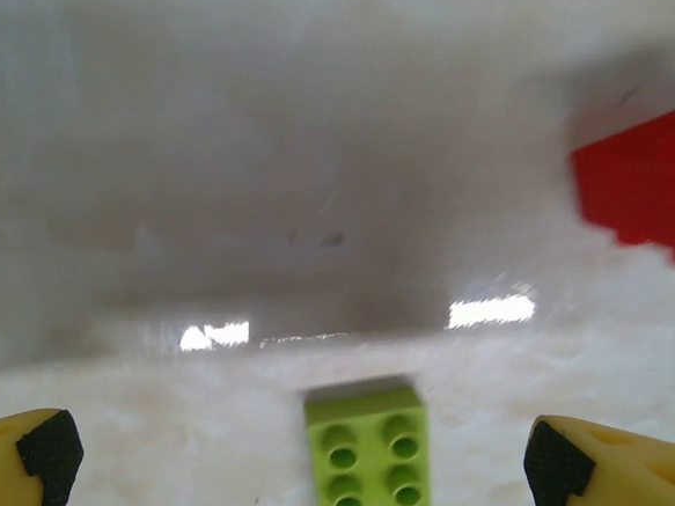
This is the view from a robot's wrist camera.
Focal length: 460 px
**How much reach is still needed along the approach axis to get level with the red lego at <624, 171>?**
2.9cm.

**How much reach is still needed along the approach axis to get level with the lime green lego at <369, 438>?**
2.0cm.

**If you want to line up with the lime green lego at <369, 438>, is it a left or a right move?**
Right.

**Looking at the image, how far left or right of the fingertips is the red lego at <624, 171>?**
Right 7.1cm.

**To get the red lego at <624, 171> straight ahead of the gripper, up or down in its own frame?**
Up.

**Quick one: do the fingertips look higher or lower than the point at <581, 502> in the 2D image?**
Higher.

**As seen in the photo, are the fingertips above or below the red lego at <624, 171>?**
Below.

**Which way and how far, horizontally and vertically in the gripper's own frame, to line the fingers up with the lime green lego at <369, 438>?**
Right 1.8cm, down 2.2cm.

